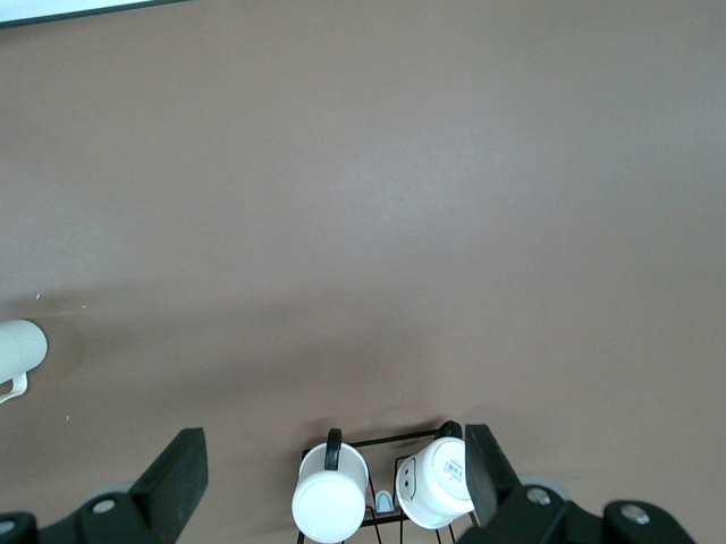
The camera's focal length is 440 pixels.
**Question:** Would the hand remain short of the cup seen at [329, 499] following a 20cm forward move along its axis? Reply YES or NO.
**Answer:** YES.

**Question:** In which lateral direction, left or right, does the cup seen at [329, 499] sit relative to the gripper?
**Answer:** Left.

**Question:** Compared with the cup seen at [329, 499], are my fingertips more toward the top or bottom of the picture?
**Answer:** Top.

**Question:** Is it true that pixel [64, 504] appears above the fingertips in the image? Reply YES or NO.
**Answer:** NO.

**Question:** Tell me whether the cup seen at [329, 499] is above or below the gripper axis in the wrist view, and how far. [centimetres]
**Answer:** 24.2cm down.

